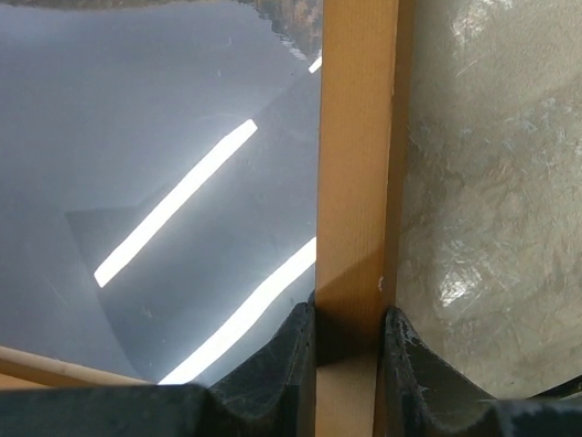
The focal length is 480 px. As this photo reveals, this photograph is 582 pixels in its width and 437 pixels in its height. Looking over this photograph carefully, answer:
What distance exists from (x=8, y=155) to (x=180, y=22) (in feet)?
0.407

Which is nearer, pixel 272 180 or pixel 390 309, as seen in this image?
pixel 390 309

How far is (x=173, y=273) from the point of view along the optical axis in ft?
0.796

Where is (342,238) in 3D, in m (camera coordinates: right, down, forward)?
(0.015, 0.006, 0.133)

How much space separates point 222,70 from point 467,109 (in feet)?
0.319

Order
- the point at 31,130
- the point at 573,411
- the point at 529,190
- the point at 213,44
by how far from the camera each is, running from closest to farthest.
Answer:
the point at 573,411
the point at 529,190
the point at 213,44
the point at 31,130

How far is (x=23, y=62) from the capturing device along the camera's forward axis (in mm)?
236

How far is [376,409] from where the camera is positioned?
14.0 cm

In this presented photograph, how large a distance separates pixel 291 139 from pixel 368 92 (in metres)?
0.076

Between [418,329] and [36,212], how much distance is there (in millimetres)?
201

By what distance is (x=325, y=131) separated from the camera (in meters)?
0.129

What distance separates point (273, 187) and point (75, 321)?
0.142 m

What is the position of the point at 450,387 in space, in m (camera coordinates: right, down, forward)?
(0.027, 0.029, 0.078)

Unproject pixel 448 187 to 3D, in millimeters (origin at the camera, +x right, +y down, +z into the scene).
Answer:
(61, -12, 179)

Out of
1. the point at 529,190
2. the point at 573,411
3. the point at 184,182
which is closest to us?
the point at 573,411

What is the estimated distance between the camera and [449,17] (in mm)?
160

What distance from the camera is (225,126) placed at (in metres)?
0.207

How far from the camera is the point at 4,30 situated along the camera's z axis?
0.234 m

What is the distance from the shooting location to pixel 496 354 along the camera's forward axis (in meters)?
0.193

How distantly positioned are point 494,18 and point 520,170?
0.053 m

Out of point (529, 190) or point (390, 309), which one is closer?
point (390, 309)

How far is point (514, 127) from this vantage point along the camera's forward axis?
16.2 cm

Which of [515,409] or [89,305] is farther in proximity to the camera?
[89,305]
